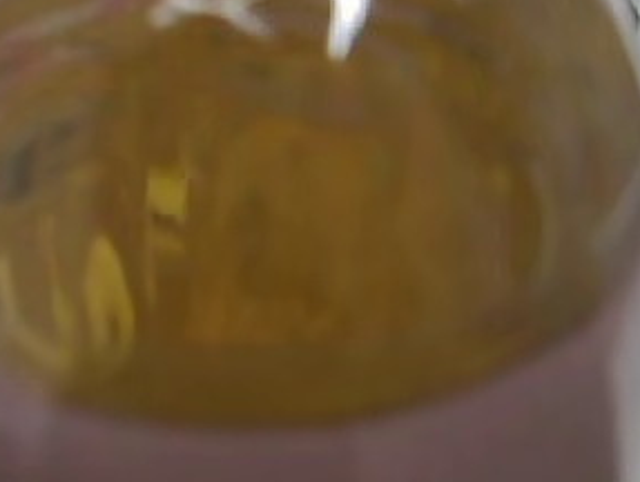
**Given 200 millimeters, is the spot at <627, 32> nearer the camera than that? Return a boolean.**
False

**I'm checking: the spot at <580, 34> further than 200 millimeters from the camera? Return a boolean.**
True

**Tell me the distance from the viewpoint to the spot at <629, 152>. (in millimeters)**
341 millimeters

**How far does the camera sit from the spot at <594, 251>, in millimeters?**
311 millimeters

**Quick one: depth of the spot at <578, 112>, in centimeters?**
35.4 centimeters

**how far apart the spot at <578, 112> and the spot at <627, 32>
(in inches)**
1.9 inches

